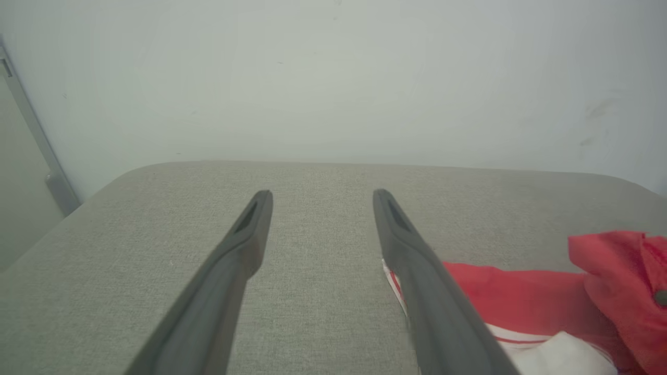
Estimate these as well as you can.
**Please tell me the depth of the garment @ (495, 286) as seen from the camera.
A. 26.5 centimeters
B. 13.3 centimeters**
A.

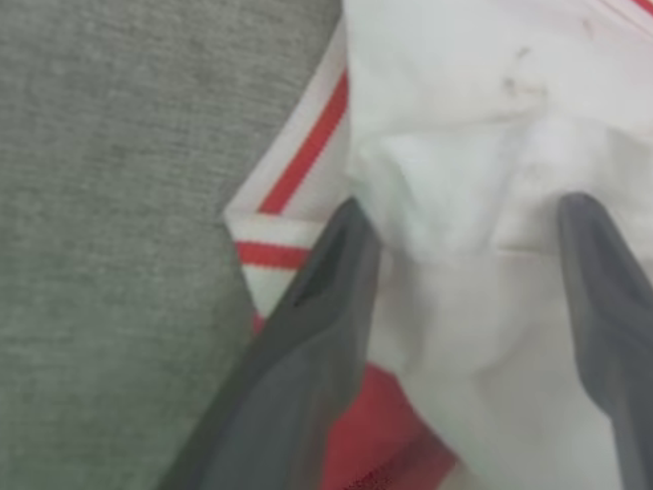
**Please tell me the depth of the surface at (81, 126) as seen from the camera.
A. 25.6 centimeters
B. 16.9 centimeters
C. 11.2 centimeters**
C.

